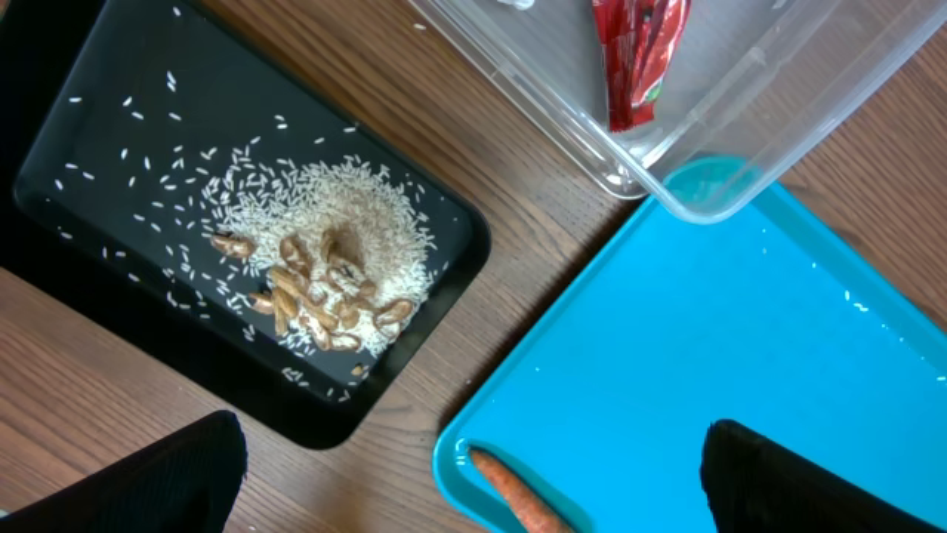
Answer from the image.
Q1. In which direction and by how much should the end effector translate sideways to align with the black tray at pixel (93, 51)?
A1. 22.0 cm to the left.

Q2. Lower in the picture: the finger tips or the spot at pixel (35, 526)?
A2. The spot at pixel (35, 526).

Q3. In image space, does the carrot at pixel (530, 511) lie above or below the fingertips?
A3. Below.

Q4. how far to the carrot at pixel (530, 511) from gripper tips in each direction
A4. 4.0 cm to the right, 23.2 cm down and 15.8 cm forward.

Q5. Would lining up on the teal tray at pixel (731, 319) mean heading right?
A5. Yes.

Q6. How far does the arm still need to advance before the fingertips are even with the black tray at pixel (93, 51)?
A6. 23.1 cm.

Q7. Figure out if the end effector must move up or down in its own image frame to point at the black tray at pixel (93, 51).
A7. Up.

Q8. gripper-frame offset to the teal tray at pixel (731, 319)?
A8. 17.4 cm to the right, 10.1 cm down and 20.5 cm forward.

